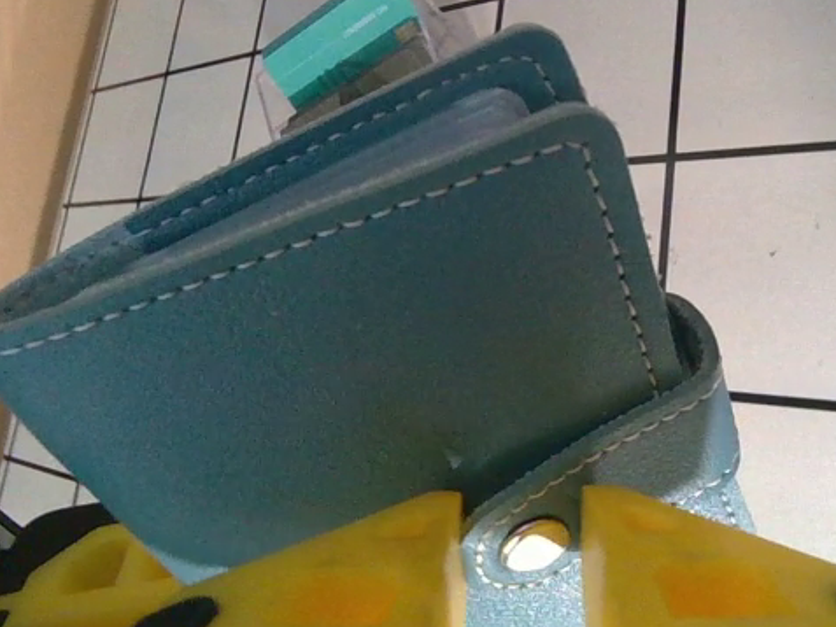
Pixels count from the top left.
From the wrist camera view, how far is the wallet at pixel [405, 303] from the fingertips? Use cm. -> 4.0
